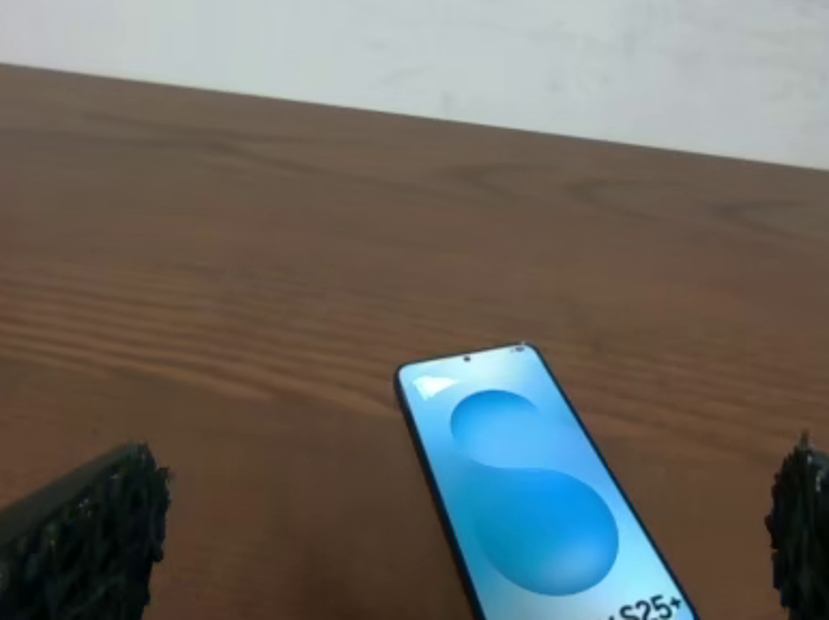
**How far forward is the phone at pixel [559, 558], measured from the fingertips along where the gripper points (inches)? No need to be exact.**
about 4 in

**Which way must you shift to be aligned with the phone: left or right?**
right

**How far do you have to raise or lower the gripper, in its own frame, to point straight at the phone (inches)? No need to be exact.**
down: 6 in

